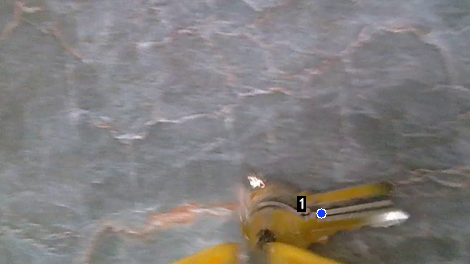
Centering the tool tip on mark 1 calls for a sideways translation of 1.7 cm to the right.
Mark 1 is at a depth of 8.9 cm.
